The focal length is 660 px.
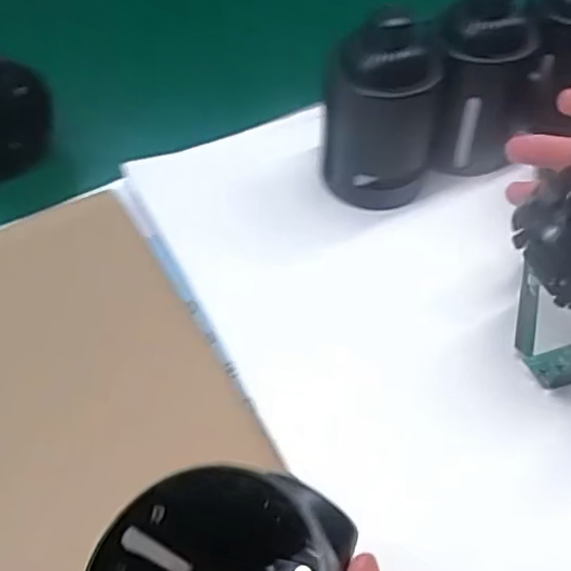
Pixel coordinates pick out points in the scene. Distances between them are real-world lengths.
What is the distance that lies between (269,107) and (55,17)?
39.9 cm

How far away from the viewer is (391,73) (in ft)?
1.358

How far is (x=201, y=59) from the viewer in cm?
109.1

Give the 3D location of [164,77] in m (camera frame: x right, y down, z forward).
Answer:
(-0.187, -0.325, 1.082)

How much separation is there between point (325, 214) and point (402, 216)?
0.055 m

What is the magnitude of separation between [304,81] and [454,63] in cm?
81.8

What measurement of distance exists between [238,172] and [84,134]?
627 millimetres

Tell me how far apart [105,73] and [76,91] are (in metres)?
0.050

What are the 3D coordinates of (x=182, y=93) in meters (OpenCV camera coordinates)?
(-0.164, -0.310, 1.114)

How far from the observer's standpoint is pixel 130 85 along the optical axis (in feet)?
3.465

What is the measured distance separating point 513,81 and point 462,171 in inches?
2.87

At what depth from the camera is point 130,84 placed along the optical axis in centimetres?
105.6

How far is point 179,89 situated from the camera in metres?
1.102

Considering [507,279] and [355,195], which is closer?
[507,279]

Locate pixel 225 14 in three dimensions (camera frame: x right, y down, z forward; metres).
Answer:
(-0.089, -0.412, 1.051)

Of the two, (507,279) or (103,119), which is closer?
(507,279)

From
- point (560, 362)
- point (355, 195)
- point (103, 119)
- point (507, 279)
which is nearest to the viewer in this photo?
point (560, 362)

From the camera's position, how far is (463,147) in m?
0.483

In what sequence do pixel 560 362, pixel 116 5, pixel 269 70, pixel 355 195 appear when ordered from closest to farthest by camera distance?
1. pixel 560 362
2. pixel 355 195
3. pixel 116 5
4. pixel 269 70

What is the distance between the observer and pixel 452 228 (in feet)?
1.524

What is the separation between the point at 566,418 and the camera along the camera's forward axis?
0.369 metres

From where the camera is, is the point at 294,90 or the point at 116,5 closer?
the point at 116,5

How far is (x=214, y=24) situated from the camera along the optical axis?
105.5 centimetres
